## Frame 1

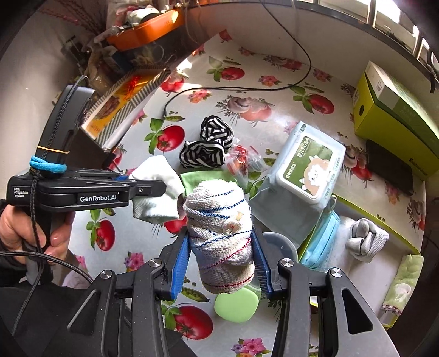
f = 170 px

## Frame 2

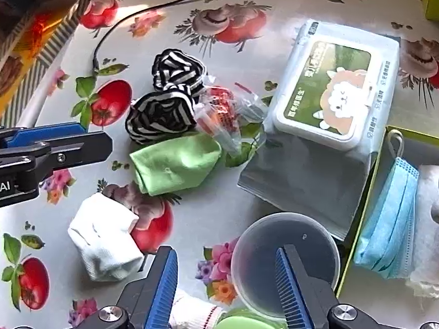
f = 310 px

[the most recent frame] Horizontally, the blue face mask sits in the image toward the right.
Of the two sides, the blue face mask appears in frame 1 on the right.
